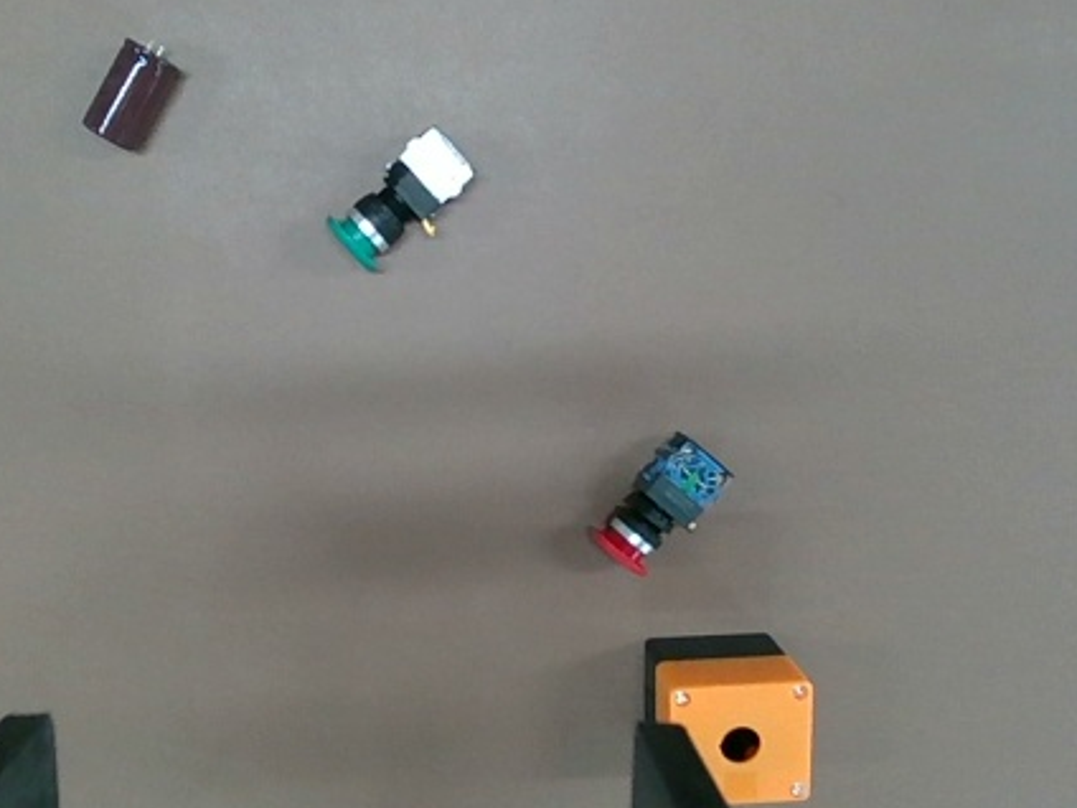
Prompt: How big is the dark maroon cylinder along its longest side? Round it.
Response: 0.05 m.

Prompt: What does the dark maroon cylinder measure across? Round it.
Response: 0.03 m.

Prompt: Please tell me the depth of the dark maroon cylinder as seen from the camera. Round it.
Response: 0.51 m.

